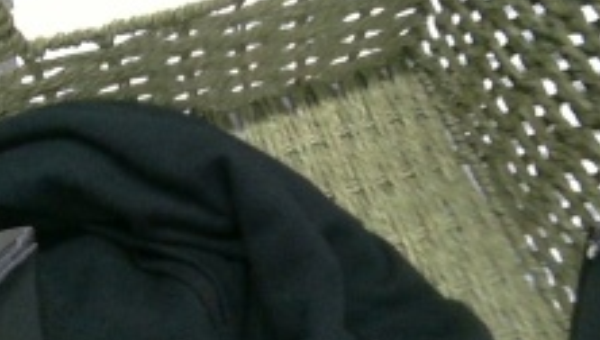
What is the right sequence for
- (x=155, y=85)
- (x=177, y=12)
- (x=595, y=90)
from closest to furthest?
(x=595, y=90)
(x=177, y=12)
(x=155, y=85)

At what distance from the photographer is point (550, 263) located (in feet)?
0.77

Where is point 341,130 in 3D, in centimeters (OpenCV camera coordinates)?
(1.9, -1.8, 27.8)

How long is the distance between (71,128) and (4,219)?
1.55 inches

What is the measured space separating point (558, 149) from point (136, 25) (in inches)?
6.24

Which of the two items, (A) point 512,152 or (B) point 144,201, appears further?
(A) point 512,152

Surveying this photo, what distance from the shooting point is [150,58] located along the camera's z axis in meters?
0.24

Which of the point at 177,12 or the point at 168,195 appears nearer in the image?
the point at 168,195

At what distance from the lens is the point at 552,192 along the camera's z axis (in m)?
0.22

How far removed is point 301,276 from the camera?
7.75 inches

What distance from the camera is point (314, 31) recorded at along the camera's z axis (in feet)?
0.86

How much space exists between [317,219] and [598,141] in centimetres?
9.3

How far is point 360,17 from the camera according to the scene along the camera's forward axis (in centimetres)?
26.6

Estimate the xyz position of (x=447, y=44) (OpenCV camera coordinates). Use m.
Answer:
(0.062, -0.053, 0.263)

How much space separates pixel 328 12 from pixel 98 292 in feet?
0.49

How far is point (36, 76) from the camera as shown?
0.732ft

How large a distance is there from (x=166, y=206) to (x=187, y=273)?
25 mm

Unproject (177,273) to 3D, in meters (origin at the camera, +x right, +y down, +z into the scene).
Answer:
(-0.043, 0.036, 0.199)

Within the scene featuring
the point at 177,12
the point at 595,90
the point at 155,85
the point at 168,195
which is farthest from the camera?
the point at 155,85

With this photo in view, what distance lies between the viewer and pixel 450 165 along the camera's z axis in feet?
0.88

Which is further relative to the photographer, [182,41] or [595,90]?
[182,41]

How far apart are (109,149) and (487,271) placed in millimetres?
157

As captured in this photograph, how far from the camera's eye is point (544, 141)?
0.21m
